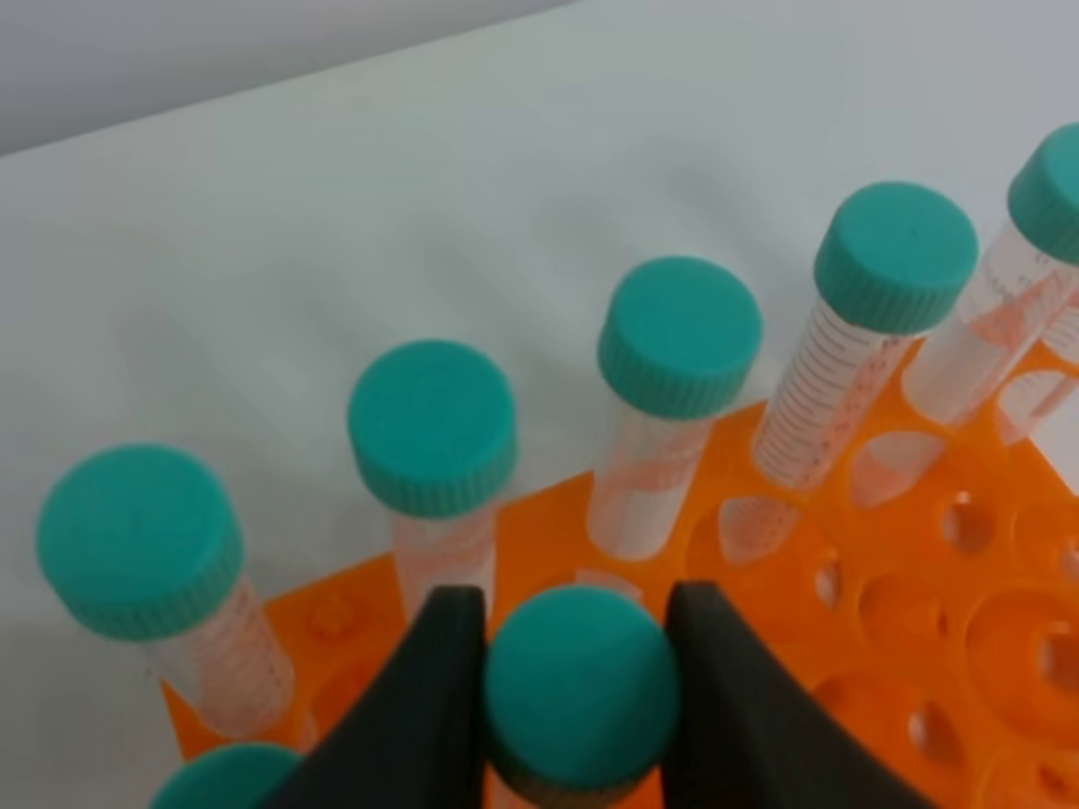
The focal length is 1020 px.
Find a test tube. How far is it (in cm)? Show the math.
Position in the image: (582, 691)
Edges: (484, 696), (680, 696)
Span in pixels = 680 − 484 = 196 px
Real span ≈ 2.0 cm
Depth = focal length × real span / span in pixels = 1020 × 2.0 / 196 = 10.4 cm
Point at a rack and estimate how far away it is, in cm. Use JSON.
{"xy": [877, 590], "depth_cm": 18.9}
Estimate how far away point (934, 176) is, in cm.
31.1
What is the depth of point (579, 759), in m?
0.098
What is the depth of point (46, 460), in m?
0.240
